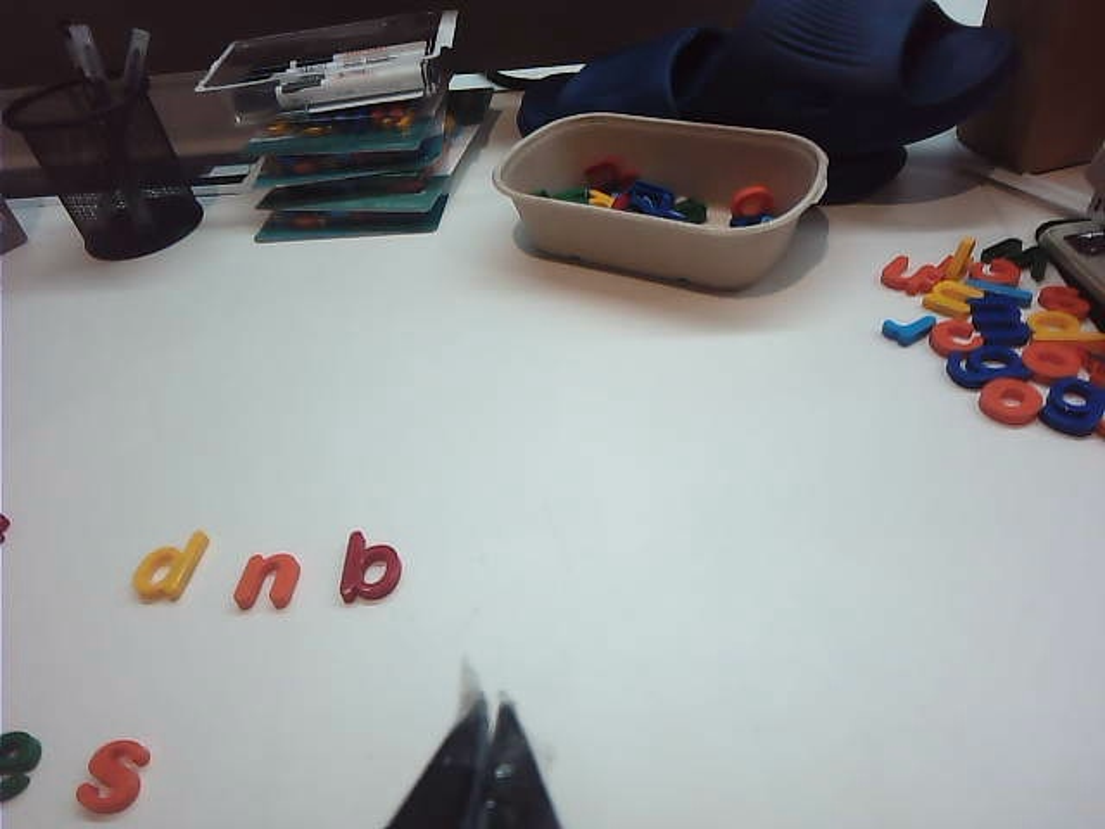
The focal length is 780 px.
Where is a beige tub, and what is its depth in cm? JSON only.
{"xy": [665, 234], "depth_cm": 41.9}
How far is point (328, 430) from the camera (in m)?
0.395
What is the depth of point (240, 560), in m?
0.341
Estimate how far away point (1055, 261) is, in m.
0.422
